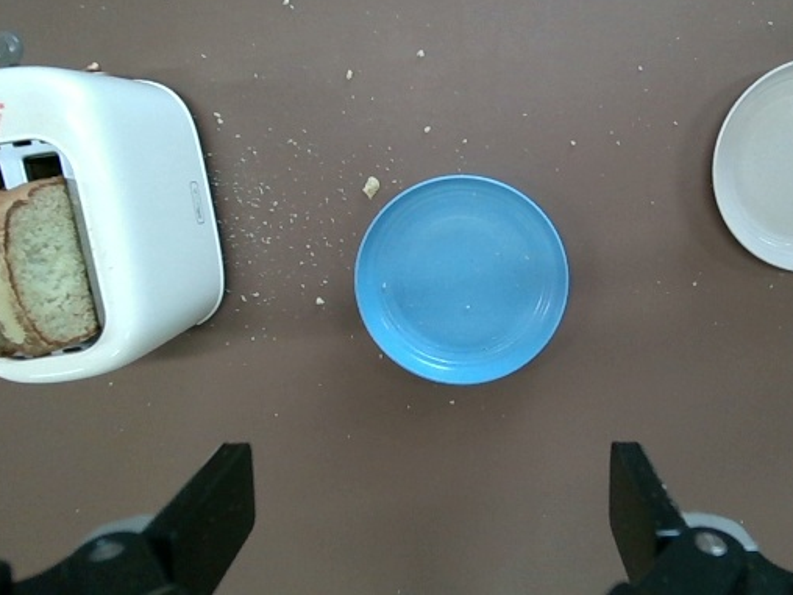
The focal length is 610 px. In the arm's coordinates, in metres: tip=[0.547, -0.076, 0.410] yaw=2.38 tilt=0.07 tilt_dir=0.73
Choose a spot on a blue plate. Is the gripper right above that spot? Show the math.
Blue plate: at (461, 263)
Going straight down, the gripper lands at: (463, 224)
Offset right in the image: about -0.003 m
Offset up in the image: about -0.036 m
Image right, in the arm's axes = (cos(yaw), sin(yaw)) = (cos(2.38), sin(2.38)) = (-0.724, 0.690)
Image up, in the arm's axes = (-sin(yaw), cos(yaw)) = (-0.690, -0.724)
Move = offset right * image right + offset up * image up = -0.003 * (-0.724, 0.690) + (-0.036) * (-0.690, -0.724) = (0.027, 0.024) m
New position = tip + move = (0.547, -0.076) + (0.027, 0.024) = (0.574, -0.052) m
Length of the move = sqrt(0.027^2 + 0.024^2) = 0.036 m
Lined up (within 0.02 m)? 0.036 >= 0.02, so no
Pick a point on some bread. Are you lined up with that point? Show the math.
Bread: at (27, 255)
Going straight down, the gripper lands at: (463, 224)
Offset right in the image: about -0.268 m
Offset up in the image: about 0.018 m (as if seen from straight overhead; perspective puts the point's pixel below the landing spot)
Image right, in the arm's axes = (cos(yaw), sin(yaw)) = (cos(2.38), sin(2.38)) = (-0.724, 0.690)
Image up, in the arm's axes = (-sin(yaw), cos(yaw)) = (-0.690, -0.724)
Move = offset right * image right + offset up * image up = -0.268 * (-0.724, 0.690) + 0.018 * (-0.690, -0.724) = (0.182, -0.198) m
New position = tip + move = (0.547, -0.076) + (0.182, -0.198) = (0.729, -0.274) m
Length of the move = sqrt(0.182^2 + (-0.198)^2) = 0.269 m
Lined up (within 0.02 m)? 0.269 >= 0.02, so no
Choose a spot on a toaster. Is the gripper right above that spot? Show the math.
Toaster: at (120, 141)
Going straight down, the gripper lands at: (463, 224)
Offset right in the image: about -0.240 m
Offset up in the image: about 0.086 m
Image right, in the arm's axes = (cos(yaw), sin(yaw)) = (cos(2.38), sin(2.38)) = (-0.724, 0.690)
Image up, in the arm's axes = (-sin(yaw), cos(yaw)) = (-0.690, -0.724)
Move = offset right * image right + offset up * image up = -0.240 * (-0.724, 0.690) + 0.086 * (-0.690, -0.724) = (0.114, -0.228) m
New position = tip + move = (0.547, -0.076) + (0.114, -0.228) = (0.661, -0.304) m
Length of the move = sqrt(0.114^2 + (-0.228)^2) = 0.255 m
Lined up (within 0.02 m)? 0.255 >= 0.02, so no
